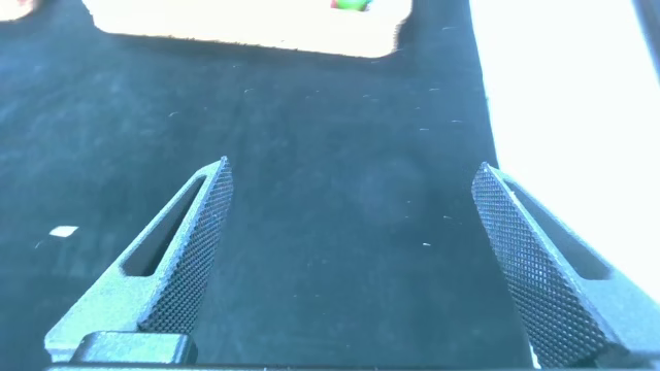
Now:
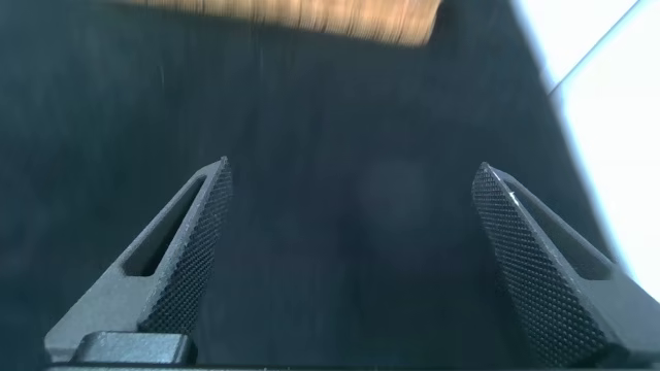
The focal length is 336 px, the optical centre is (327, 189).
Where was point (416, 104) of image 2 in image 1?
[370, 122]
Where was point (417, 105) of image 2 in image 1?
[371, 123]
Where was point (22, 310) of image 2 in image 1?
hidden
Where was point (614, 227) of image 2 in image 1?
hidden
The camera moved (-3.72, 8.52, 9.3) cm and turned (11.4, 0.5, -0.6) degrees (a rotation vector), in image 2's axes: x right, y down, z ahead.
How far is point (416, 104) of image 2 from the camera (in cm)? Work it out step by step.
In image 1: (370, 122)
Lens distortion: small
With the camera's turn undone = (370, 122) rotated by (-11.4, -0.5, 0.6) degrees = (367, 190)
Disparity in y = 190 - 104 = 86 px
Pixels from centre = 190 - 189 = 1 px
Depth = (focal length * move down - pixels from centre * move ahead) / disparity = (336 * 8.52 - 1 * 9.3) / 86 = (2862.72 - 9.3) / 86 = 2853.42 / 86 = 33.2 cm
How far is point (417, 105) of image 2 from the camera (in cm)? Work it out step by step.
In image 1: (371, 123)
Lens distortion: small
With the camera's turn undone = (371, 123) rotated by (-11.4, -0.5, 0.6) degrees = (368, 191)
Disparity in y = 191 - 105 = 86 px
Pixels from centre = 191 - 189 = 2 px
Depth = (focal length * move down - pixels from centre * move ahead) / disparity = (336 * 8.52 - 2 * 9.3) / 86 = (2862.72 - 18.6) / 86 = 2844.12 / 86 = 33.1 cm
